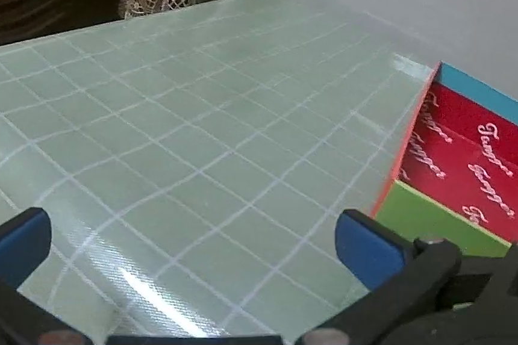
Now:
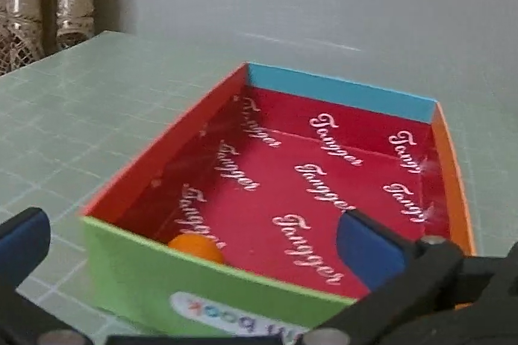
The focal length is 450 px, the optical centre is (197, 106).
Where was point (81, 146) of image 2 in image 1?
[286, 101]
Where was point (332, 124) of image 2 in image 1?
[495, 135]
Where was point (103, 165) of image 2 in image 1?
[313, 125]
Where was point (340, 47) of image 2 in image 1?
[482, 61]
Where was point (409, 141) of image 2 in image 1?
out of view
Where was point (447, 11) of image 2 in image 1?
out of view
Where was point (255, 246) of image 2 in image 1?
hidden
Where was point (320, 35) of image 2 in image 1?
[467, 45]
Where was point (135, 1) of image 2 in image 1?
out of view
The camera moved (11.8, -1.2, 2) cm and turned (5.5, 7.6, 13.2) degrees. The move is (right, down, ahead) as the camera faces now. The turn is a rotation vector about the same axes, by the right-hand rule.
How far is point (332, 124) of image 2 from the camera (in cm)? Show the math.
Same point in image 1: (495, 135)
Lens distortion: too large to triangulate
Estimated depth ≈ 36.1 cm
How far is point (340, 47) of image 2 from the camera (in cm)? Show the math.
Same point in image 1: (482, 61)
Lens distortion: too large to triangulate
Estimated depth ≈ 57.0 cm
